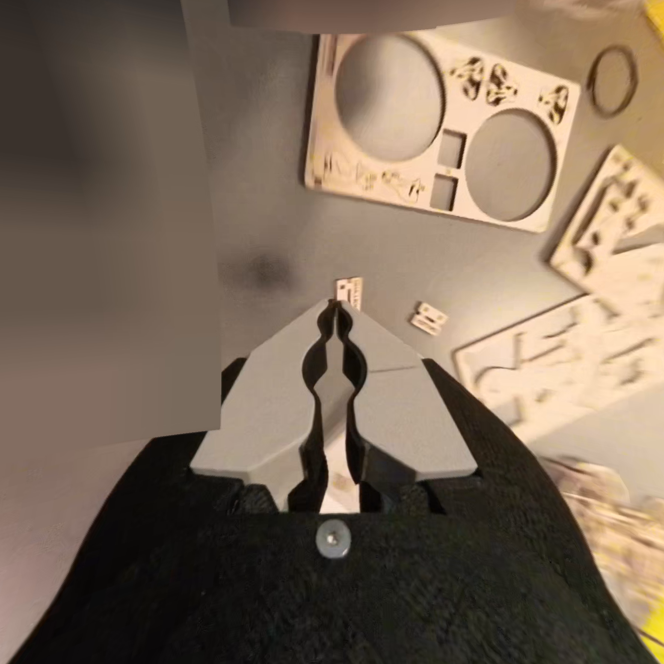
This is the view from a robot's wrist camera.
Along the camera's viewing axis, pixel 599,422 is 24.8 centimeters out.
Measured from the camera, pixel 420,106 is 17.6 centimeters away.
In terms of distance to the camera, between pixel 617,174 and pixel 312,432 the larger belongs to pixel 617,174.
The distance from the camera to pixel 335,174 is 17.4 centimeters.
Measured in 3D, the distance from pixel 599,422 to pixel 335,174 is 28.4 centimeters.
